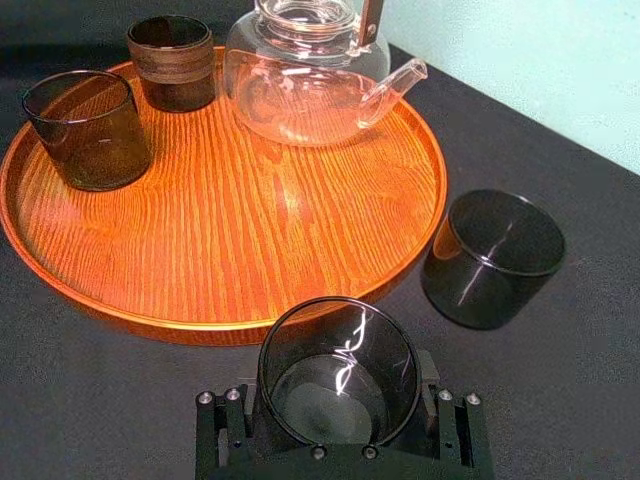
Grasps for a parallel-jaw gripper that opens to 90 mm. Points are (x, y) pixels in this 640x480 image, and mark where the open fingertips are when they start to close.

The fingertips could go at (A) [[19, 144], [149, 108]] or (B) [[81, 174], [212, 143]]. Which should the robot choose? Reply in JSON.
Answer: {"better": "A", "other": "slips"}

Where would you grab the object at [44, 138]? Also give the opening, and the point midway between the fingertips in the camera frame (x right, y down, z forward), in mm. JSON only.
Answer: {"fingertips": [[25, 148], [155, 119]], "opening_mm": 87, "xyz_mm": [-163, -81, 280]}

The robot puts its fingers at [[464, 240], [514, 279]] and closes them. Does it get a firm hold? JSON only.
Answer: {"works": false, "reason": "too_narrow"}

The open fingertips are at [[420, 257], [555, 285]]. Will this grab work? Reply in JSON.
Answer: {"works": true}

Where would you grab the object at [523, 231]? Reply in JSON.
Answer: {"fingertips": [[423, 223], [556, 300]]}

